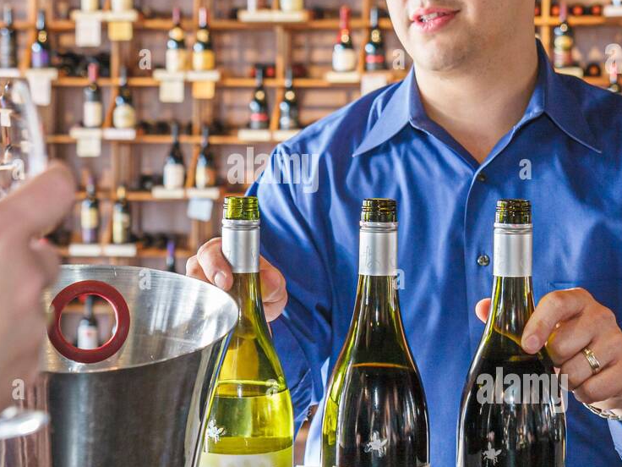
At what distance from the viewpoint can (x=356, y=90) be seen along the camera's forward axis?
5.30 meters

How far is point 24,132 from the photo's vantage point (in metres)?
0.50

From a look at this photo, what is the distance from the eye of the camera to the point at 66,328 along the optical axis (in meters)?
5.24

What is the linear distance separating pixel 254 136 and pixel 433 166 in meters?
3.49

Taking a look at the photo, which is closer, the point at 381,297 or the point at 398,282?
the point at 381,297

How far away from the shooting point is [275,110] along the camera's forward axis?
17.4 ft

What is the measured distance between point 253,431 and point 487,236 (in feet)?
2.09

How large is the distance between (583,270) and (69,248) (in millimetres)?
4148

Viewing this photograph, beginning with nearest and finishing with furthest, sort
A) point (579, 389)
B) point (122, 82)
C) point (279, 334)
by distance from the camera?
point (579, 389)
point (279, 334)
point (122, 82)

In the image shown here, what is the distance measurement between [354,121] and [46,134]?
403 centimetres

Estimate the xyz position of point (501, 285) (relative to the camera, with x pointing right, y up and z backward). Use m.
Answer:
(0.20, -0.05, -1.02)

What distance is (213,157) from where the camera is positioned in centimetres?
531

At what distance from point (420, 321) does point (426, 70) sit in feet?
1.32

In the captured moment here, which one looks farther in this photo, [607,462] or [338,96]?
[338,96]

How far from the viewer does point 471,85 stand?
1.60 m

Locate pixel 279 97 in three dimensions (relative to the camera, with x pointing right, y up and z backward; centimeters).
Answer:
(-17, 73, -526)

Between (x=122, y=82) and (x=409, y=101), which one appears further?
(x=122, y=82)

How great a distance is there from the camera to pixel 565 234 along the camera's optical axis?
1535 millimetres

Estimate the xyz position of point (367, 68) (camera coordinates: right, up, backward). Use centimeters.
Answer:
(29, 85, -506)

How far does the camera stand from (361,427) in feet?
3.20

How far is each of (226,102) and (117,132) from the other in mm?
697

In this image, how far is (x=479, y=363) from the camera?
1022mm

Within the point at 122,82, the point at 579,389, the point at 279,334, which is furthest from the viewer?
the point at 122,82
